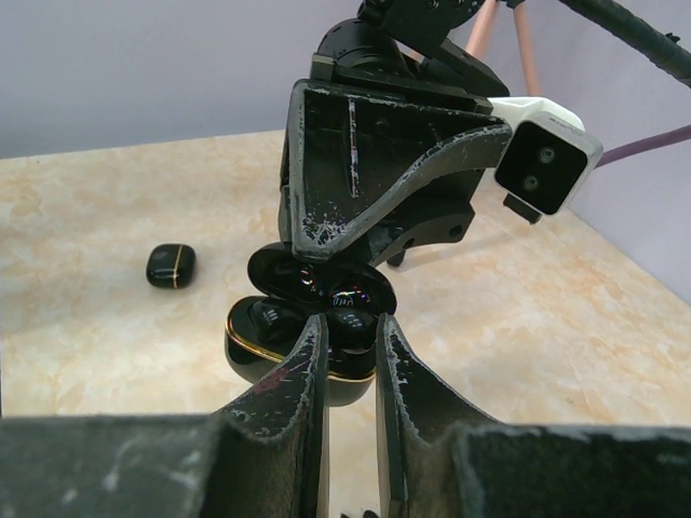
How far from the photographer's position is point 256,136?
2.330ft

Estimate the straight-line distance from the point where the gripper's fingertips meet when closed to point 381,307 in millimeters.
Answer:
19

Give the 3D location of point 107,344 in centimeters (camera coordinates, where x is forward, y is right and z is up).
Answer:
(41.1, -20.5, -7.4)

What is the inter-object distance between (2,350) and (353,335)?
15.55 inches

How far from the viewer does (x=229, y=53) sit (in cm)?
68.6

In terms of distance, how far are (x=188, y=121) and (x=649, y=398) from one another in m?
0.701

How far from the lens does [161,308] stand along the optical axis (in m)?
0.449

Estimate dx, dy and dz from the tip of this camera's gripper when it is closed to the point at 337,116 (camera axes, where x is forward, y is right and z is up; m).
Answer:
(0.047, -0.007, 0.081)

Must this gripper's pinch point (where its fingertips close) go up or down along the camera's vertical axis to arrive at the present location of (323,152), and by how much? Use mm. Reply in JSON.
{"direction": "up", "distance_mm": 64}

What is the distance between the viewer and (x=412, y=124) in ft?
0.670

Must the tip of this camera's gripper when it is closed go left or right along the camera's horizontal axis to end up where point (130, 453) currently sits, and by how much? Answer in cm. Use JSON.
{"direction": "left", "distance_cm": 1.9}

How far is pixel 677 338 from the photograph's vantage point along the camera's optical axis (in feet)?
1.691

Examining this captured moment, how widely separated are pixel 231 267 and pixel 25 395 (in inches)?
8.16

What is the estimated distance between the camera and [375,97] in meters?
0.201

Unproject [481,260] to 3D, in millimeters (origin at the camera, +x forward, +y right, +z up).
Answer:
(568, 167, -2)

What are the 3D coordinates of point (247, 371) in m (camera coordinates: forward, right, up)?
(0.164, -0.034, -0.039)

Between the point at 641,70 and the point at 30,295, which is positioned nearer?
the point at 30,295

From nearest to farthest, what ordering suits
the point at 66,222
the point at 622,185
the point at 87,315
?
the point at 87,315 < the point at 66,222 < the point at 622,185

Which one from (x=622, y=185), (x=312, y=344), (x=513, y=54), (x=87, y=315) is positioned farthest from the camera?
(x=513, y=54)

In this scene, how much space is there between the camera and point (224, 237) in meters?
0.533

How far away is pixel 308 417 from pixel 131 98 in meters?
0.706

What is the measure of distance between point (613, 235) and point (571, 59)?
0.840 ft

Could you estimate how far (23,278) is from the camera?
452 mm

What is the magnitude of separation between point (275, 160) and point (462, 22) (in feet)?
1.483

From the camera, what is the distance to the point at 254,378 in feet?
0.537

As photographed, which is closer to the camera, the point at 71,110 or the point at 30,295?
the point at 30,295

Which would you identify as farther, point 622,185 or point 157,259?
point 622,185
